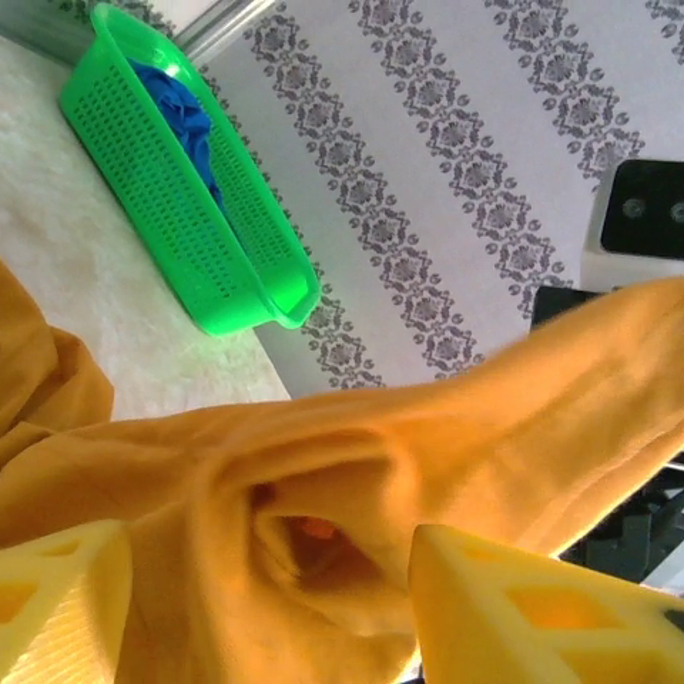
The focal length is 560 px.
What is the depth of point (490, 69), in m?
0.678
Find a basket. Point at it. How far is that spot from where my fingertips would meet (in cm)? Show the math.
Where the fingertips would meet: at (270, 551), depth: about 9.4 cm
Basket: at (238, 271), depth: about 54.5 cm
Forward = object depth - fingertip depth = 54.5 - 9.4 = 45.1 cm
Right of the fingertips: about -2.7 cm
Down from the fingertips: about -10.7 cm
Straight-line distance = sqrt(forward^2 + right^2 + down^2) = sqrt(45.1^2 + (-2.7)^2 + (-10.7)^2) = 46.4 cm
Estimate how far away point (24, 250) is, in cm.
42.1
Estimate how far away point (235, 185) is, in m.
0.761
